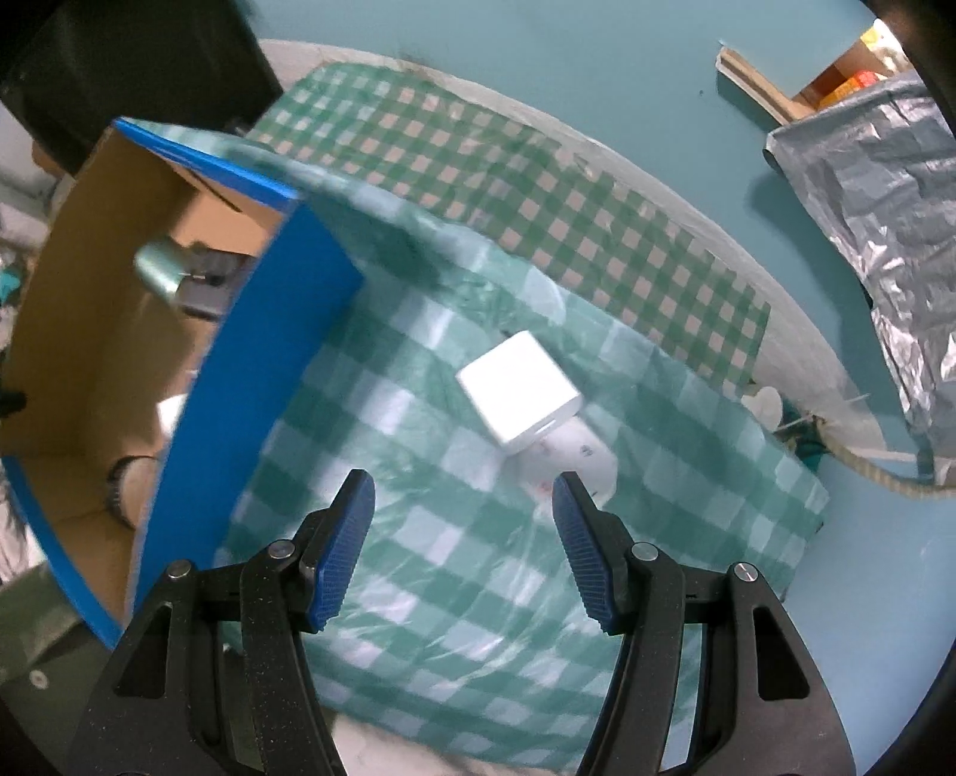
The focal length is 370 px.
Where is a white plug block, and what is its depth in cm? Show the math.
Location: (519, 391)
Edge pixels: (482, 416), (557, 366)
Span in pixels = sqrt((557 - 482)**2 + (416 - 366)**2) = 90 px
Real span ~ 4.8 cm
Depth = focal length * real span / span in pixels = 370 * 4.8 / 90 = 19.7 cm
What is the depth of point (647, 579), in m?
0.065
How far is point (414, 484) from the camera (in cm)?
22.6
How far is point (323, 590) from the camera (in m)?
0.068
